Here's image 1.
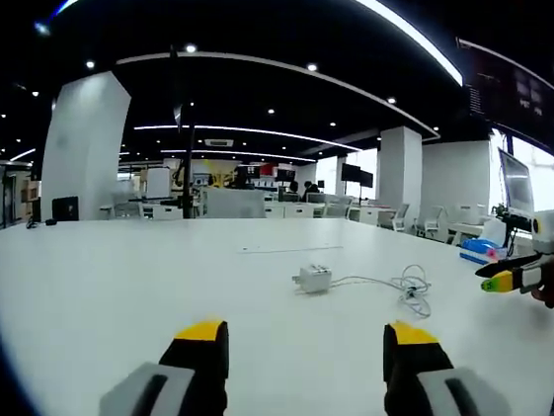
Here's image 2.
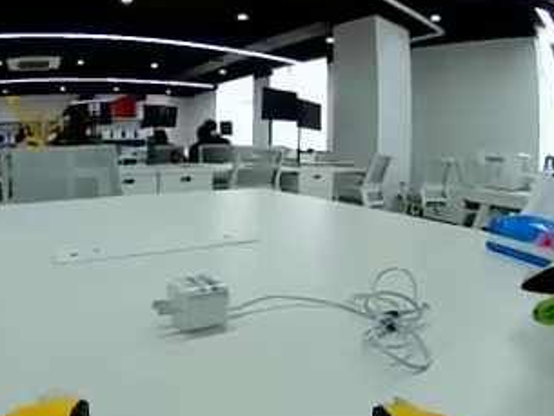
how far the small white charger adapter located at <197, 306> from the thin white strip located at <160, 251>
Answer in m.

Roughly 0.25 metres

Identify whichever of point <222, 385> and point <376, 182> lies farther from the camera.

Point <376, 182>

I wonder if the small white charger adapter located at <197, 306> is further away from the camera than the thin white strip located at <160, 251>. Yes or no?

No

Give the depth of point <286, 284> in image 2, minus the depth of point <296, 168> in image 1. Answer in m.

-5.54 metres

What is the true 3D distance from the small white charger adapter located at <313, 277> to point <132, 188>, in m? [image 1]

Roughly 2.56 metres

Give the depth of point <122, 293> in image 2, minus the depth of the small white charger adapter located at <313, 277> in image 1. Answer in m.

0.07 metres

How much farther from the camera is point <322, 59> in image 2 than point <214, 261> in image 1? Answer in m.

5.35 metres

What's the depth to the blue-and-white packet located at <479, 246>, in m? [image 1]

Roughly 0.37 metres

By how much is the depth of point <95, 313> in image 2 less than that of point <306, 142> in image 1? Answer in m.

5.41 metres

